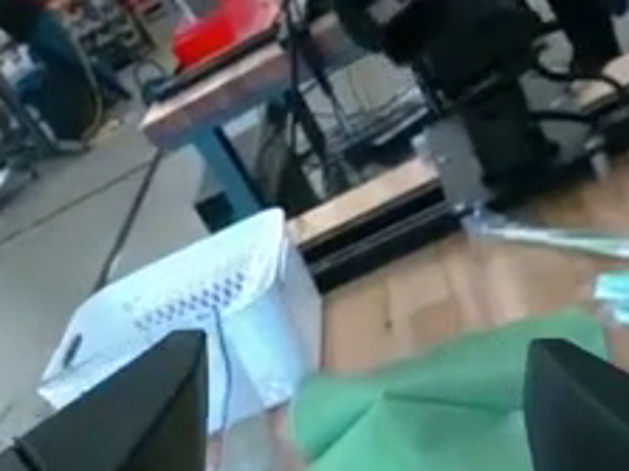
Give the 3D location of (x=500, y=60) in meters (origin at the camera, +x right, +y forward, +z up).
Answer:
(0.137, 0.678, 0.129)

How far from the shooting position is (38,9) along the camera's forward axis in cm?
561.1

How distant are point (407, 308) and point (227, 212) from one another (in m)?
1.626

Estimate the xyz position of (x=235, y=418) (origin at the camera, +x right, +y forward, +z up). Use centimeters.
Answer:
(-5.5, 63.4, -12.7)

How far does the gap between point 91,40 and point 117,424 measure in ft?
19.762

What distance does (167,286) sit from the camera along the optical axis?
745 millimetres

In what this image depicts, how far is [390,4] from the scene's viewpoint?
37.4 centimetres

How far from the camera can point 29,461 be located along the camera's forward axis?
74 mm

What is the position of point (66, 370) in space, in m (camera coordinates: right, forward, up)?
(-0.183, 0.668, -0.100)

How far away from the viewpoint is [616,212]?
24.92 inches

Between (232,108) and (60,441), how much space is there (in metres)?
1.712

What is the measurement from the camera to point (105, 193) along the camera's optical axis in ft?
16.398

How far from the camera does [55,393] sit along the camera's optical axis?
63.5 cm

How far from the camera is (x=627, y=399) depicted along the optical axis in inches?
3.45

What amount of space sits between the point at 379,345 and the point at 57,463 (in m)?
0.576

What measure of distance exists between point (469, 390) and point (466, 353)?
0.198 feet

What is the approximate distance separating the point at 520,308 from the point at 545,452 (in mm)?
507

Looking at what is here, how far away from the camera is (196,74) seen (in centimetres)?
191.2
